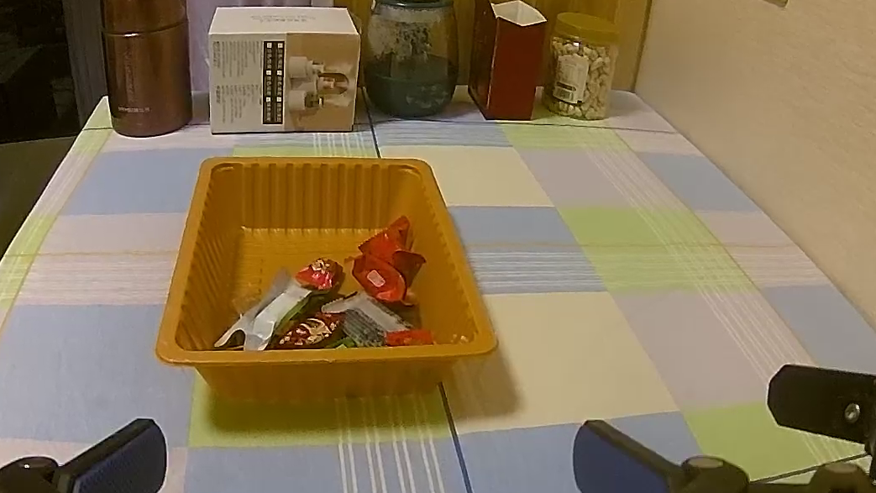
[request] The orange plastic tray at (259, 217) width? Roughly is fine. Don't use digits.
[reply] eight inches
